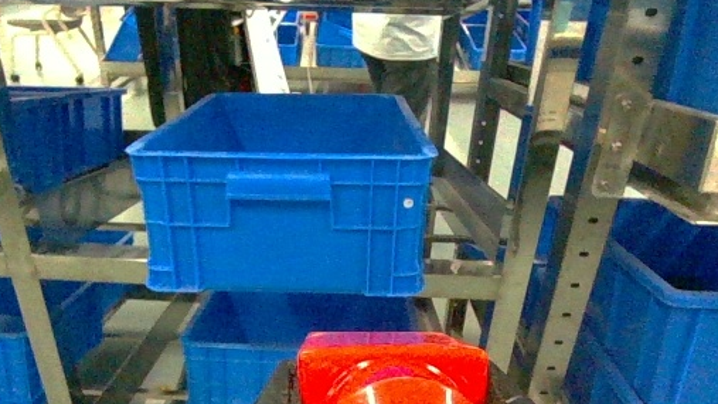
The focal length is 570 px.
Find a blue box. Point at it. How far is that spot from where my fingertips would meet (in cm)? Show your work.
Where the fingertips would meet: pixel (377, 366), depth ≈ 10.1 cm
Blue box: pixel (276, 192), depth ≈ 59.0 cm
Ahead = object depth − fingertip depth = 59.0 − 10.1 = 48.9 cm
Right of the fingertips ≈ -6.1 cm
Down from the fingertips ≈ -7.0 cm
Distance = √(ahead² + right² + down²) = √(48.9² + (-6.1)² + (-7.0)²) = 49.8 cm
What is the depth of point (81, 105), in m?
1.192
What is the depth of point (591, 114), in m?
0.703
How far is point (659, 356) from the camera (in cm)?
73.4
